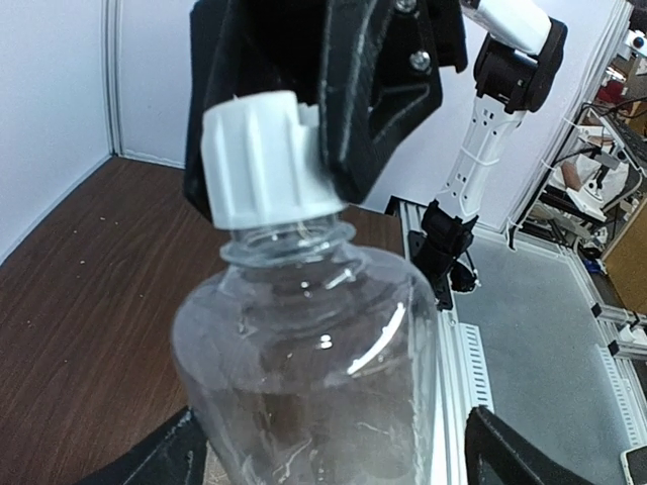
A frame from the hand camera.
measured depth of the surface at <578, 269>: 30.6 inches
measured depth of the surface at <438, 22>: 4.2 inches
measured depth of the surface at <428, 50>: 3.6 inches
